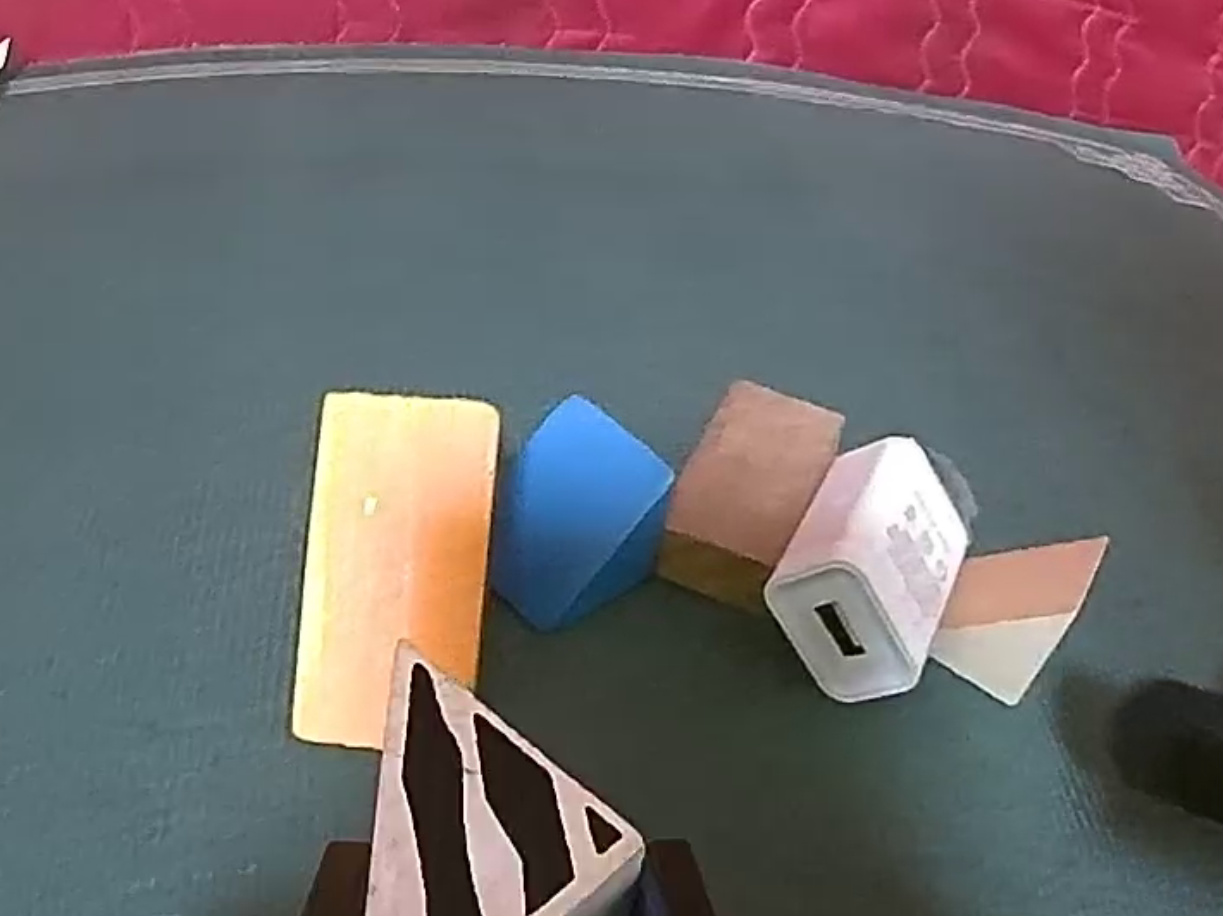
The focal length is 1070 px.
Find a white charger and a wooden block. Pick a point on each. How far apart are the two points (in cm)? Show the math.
White charger: pixel (860, 584), depth: about 17.2 cm
Wooden block: pixel (402, 482), depth: about 17.1 cm
Difference in the image plane: about 7.8 cm
Depth difference = 17.2 - 17.1 = 0.1 cm
Distance = sqrt(difference in the image plane^2 + depth difference^2) = sqrt(7.8^2 + 0.1^2) = 7.8 cm
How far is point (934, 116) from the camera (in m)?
0.465
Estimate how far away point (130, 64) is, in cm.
41.8
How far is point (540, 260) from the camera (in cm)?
30.1
